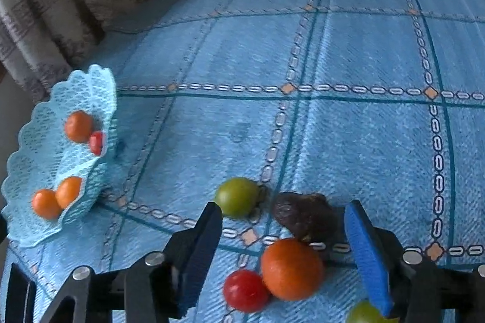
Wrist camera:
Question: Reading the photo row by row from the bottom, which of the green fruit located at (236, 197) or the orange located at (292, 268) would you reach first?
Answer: the orange

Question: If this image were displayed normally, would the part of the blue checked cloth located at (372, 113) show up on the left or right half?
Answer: right

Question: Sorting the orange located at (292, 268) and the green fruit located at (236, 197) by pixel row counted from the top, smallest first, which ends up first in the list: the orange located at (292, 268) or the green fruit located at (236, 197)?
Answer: the green fruit

